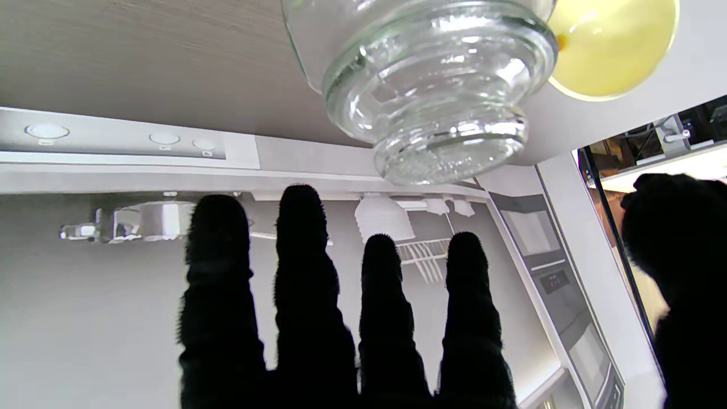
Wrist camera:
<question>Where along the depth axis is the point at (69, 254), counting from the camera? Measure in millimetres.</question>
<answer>The camera is 298 mm from the point at (69, 254).</answer>
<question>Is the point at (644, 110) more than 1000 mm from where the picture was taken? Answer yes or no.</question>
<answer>no</answer>
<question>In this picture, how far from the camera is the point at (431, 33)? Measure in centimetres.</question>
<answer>It's roughly 10.4 cm from the lens.</answer>
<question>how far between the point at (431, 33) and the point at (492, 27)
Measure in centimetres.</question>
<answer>Straight line: 2.2 cm.</answer>
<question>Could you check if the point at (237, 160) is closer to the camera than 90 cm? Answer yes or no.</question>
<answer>yes</answer>
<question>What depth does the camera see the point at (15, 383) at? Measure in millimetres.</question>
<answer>It's about 248 mm away.</answer>
